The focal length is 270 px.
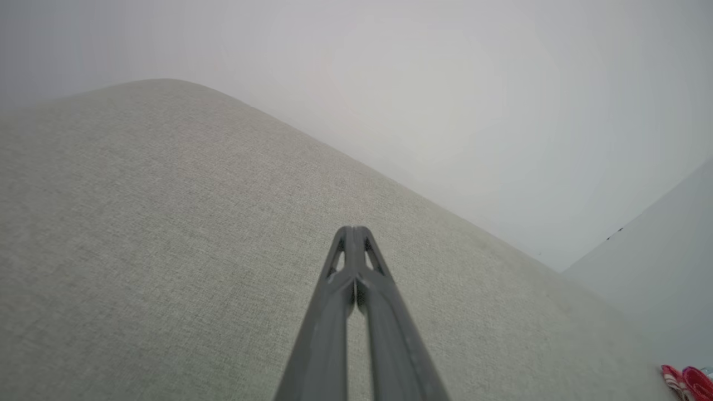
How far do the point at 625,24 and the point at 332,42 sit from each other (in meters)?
0.531

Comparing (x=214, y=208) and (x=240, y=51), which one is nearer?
(x=214, y=208)

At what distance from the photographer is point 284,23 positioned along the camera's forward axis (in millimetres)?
528

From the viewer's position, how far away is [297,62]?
56.4 centimetres

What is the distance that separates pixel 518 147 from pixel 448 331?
1.655 ft

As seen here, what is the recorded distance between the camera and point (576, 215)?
682 mm

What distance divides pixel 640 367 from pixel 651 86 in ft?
1.687

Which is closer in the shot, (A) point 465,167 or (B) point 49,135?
(B) point 49,135

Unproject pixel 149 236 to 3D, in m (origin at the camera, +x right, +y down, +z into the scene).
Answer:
(-0.150, 0.034, 0.198)

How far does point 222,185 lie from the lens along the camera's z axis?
0.270m

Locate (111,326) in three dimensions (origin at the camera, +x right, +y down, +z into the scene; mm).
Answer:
(-137, 77, 149)

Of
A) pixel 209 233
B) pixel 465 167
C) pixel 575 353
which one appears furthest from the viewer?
pixel 465 167

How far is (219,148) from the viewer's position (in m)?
0.318

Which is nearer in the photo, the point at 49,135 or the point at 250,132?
the point at 49,135

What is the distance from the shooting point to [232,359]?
0.168 meters

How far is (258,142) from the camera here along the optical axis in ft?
1.202

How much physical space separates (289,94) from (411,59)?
0.264 meters

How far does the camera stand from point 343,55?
54.8 centimetres

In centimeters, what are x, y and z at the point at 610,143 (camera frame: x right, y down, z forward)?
(55.9, -10.4, 58.1)

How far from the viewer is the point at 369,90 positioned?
0.578 meters

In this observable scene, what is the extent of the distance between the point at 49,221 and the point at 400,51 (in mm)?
545

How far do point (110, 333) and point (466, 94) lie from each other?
616 mm

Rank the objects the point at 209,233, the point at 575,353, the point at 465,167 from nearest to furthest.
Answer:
the point at 209,233
the point at 575,353
the point at 465,167
